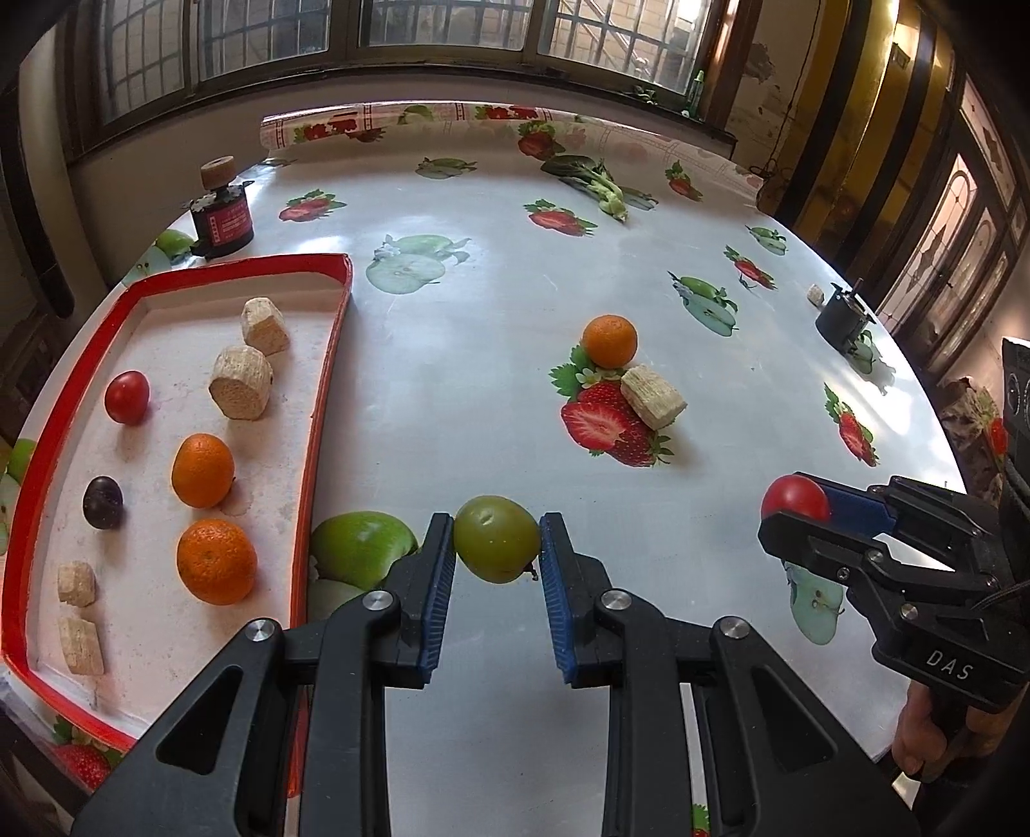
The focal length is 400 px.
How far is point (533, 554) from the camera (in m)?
0.113
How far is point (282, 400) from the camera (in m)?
0.198
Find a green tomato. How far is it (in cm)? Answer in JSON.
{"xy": [495, 533], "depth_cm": 11.0}
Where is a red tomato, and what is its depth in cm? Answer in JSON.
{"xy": [799, 495], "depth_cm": 11.8}
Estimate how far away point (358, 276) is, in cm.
27.5
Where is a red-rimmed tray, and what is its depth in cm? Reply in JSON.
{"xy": [166, 329], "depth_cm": 21.7}
